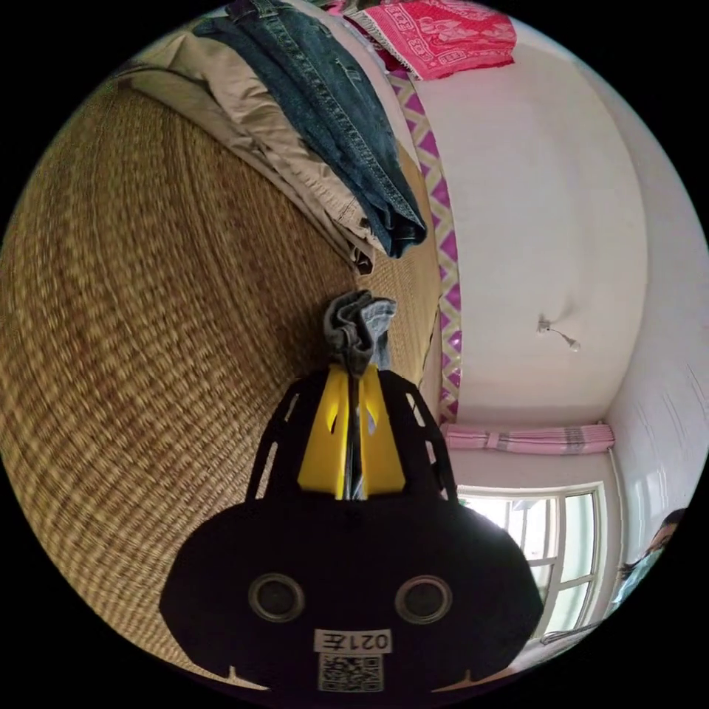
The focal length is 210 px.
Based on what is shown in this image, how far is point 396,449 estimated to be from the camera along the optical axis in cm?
7.3

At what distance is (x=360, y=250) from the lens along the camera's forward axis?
0.231 m

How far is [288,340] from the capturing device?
0.164 meters

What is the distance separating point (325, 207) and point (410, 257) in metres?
0.494

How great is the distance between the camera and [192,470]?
9.1cm

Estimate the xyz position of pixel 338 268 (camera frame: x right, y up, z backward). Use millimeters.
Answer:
(-21, 106, -224)

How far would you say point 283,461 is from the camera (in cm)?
6.7

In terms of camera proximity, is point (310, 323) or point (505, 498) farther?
point (505, 498)

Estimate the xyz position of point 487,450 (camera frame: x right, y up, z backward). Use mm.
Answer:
(1386, -943, -1843)

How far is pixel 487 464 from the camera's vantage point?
68.17 inches

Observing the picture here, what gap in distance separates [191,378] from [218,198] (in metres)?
0.113

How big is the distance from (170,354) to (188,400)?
0.091ft

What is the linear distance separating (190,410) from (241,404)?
0.121 feet

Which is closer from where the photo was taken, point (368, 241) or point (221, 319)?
point (221, 319)

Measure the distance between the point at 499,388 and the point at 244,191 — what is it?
7.339ft

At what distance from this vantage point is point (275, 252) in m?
0.142

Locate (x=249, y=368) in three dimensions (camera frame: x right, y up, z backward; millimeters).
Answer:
(-74, -5, -133)

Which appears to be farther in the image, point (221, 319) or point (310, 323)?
point (310, 323)

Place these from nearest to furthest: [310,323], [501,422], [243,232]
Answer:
1. [243,232]
2. [310,323]
3. [501,422]

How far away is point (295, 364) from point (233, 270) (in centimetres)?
9.0

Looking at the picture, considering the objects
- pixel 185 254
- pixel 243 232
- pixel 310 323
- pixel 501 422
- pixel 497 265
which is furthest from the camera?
pixel 501 422

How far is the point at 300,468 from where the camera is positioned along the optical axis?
0.065m

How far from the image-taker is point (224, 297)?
11.0 cm
